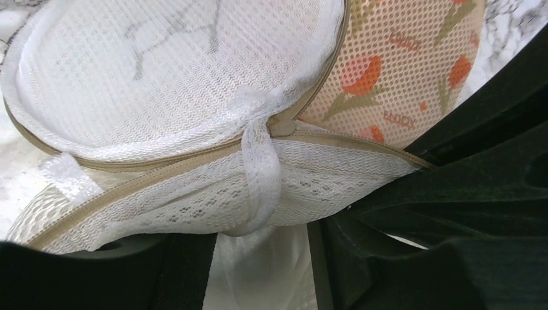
[request] With columns numbered from the right edge, is the column shift that would bring the orange floral pouch to the centre negative or positive? Return JSON.
[reply] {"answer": "positive"}
[request] Reading the camera's view from left to right, is the gripper reached before the orange floral pouch? Return JSON.
[reply] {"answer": "yes"}
